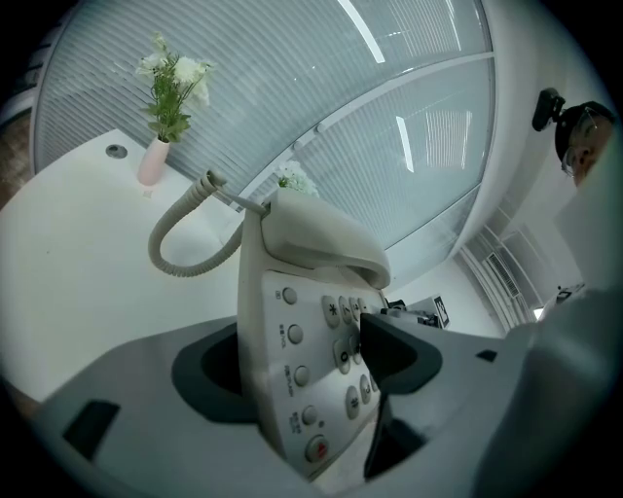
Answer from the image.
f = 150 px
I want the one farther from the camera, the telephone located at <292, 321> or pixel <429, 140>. pixel <429, 140>
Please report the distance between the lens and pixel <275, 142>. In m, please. 0.414
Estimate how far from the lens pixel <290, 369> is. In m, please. 0.061
